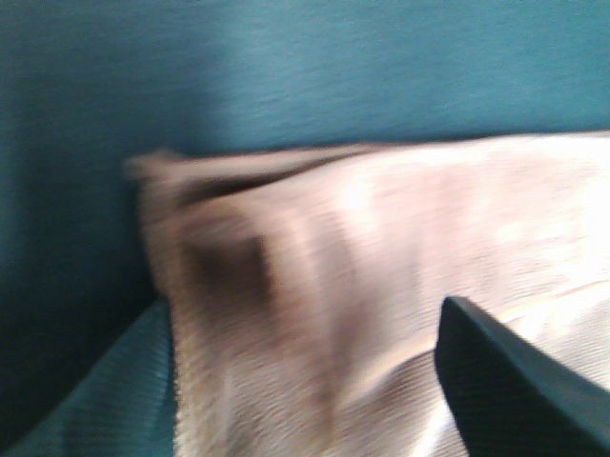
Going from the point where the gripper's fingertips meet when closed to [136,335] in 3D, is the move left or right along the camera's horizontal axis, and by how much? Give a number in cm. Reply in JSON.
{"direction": "left", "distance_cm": 3.4}

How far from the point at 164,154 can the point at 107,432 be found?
0.06 m

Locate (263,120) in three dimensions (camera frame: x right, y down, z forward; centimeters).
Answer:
(-1.1, -2.4, 12.8)

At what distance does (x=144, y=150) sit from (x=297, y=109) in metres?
0.04

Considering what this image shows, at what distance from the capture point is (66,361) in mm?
86

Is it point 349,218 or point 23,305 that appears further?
point 349,218

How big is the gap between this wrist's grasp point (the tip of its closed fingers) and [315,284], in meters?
0.02

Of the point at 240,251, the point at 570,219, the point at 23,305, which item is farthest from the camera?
the point at 570,219

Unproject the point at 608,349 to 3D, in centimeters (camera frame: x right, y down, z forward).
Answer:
(13.6, 6.4, 21.2)

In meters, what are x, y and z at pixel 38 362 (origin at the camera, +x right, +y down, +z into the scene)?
(-0.059, 0.035, 0.106)

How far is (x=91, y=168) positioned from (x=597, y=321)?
20.9 centimetres

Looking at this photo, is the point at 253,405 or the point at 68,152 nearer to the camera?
the point at 68,152

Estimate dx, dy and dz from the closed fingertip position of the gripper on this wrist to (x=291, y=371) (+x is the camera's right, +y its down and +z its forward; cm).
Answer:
(-0.3, 1.6, 1.6)

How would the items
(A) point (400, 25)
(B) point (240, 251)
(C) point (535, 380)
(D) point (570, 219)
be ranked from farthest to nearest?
(D) point (570, 219) → (A) point (400, 25) → (B) point (240, 251) → (C) point (535, 380)

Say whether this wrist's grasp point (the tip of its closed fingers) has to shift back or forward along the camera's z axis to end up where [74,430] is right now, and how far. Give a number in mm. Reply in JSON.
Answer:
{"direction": "back", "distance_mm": 48}

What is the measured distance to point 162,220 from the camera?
0.381ft

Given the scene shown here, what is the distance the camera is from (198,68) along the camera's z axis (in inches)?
4.68

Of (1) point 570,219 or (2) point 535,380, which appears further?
(1) point 570,219

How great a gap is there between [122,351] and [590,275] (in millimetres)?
192

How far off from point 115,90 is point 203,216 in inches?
1.42

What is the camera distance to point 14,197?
10.2cm

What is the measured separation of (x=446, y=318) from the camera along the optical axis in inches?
4.45

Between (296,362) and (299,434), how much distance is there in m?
0.02

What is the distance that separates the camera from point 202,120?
120 mm

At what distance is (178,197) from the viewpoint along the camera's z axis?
11.8cm

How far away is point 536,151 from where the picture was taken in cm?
17.6

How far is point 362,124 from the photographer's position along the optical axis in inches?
5.61
